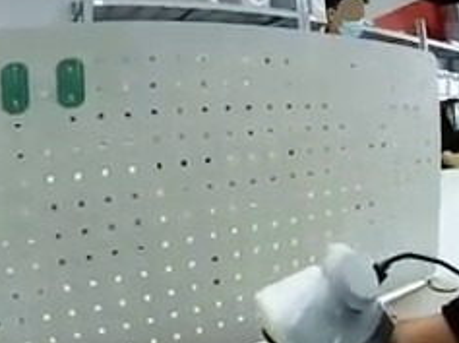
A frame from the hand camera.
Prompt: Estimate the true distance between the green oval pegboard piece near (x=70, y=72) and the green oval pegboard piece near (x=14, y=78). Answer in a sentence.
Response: The distance separating the green oval pegboard piece near (x=70, y=72) and the green oval pegboard piece near (x=14, y=78) is roughly 0.052 metres.

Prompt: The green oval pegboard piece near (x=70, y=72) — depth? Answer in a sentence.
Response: From where the picture was taken, the green oval pegboard piece near (x=70, y=72) is about 0.339 metres away.

